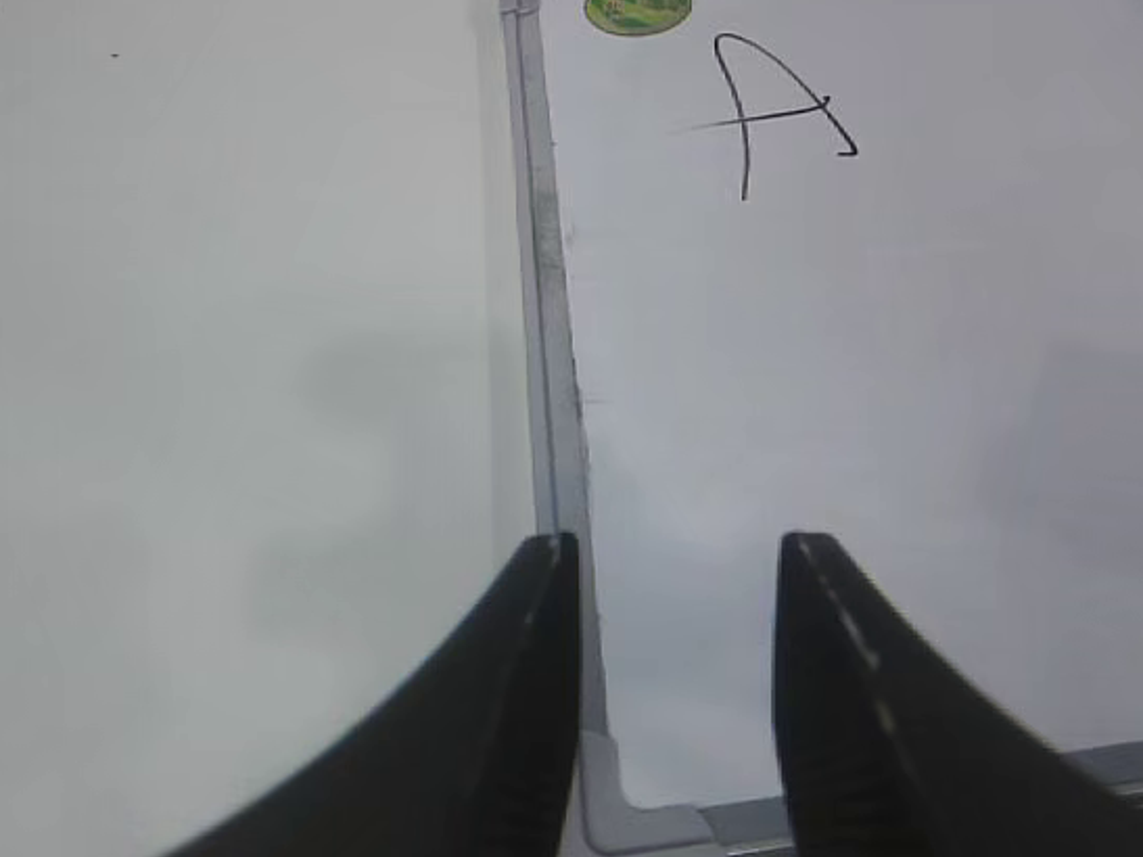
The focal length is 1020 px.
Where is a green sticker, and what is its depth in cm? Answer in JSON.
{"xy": [638, 5], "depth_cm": 54.3}
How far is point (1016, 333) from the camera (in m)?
0.396
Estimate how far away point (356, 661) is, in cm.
32.9
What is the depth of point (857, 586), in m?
0.100
